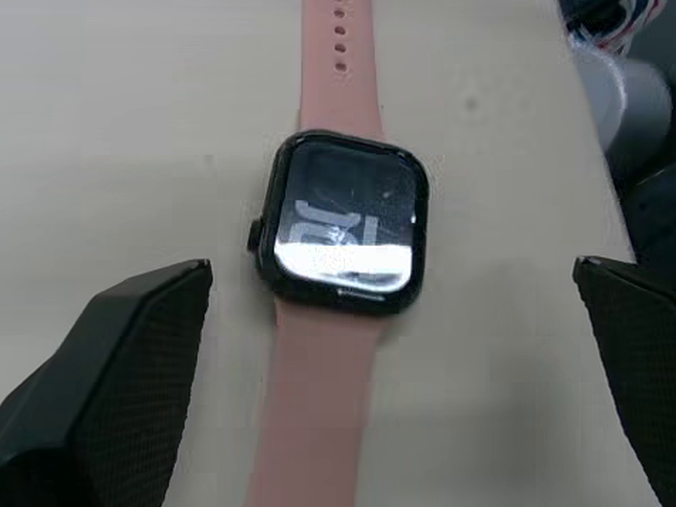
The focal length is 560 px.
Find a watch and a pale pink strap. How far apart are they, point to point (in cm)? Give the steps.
Watch: at (340, 233), depth ≈ 11.2 cm
Pale pink strap: at (301, 493), depth ≈ 10.0 cm
Offset in the image plane ≈ 4.7 cm
Depth offset = 11.2 − 10.0 = 1.2 cm
Distance = √(offset in the image plane² + depth offset²) = √(4.7² + 1.2²) = 4.9 cm
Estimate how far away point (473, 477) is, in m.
0.102
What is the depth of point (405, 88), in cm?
14.1
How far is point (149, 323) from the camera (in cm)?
7.2
